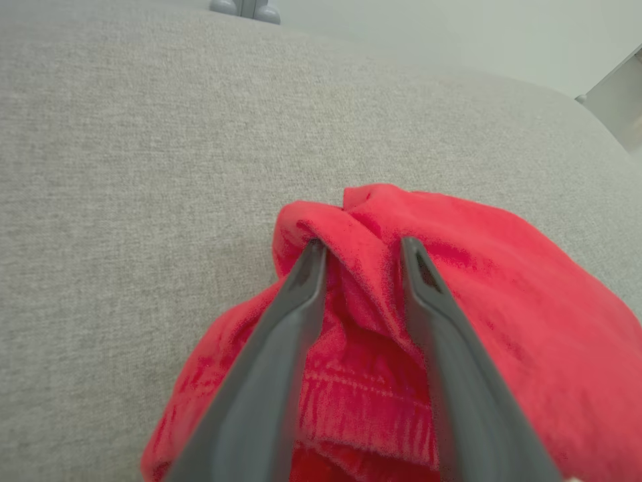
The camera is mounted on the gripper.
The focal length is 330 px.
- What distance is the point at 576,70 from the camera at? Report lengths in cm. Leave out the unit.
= 78.4
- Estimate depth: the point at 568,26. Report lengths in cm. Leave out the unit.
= 65.7
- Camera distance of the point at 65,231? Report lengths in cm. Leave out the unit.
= 13.5
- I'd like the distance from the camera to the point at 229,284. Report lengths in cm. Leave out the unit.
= 14.4
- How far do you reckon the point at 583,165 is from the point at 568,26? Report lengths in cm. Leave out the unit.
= 58.9
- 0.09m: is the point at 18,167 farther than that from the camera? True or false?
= true
